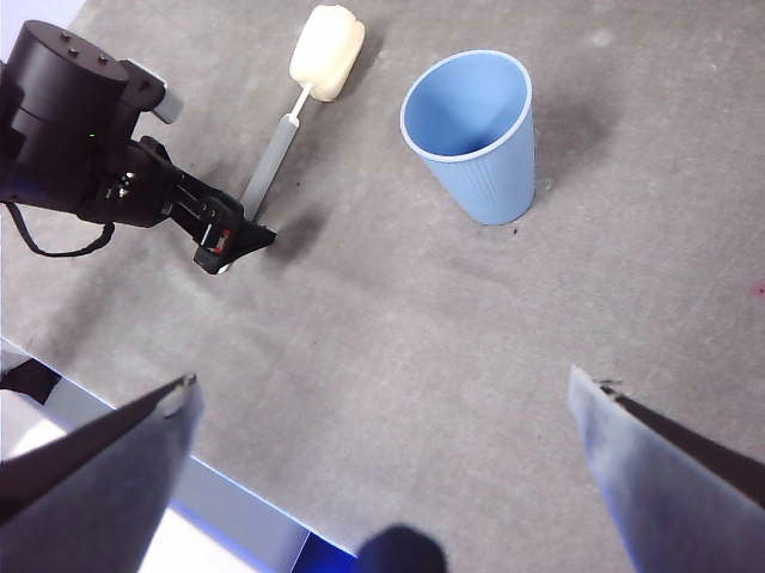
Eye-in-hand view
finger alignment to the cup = 2 in right; 2 in up
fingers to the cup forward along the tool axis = 11 in
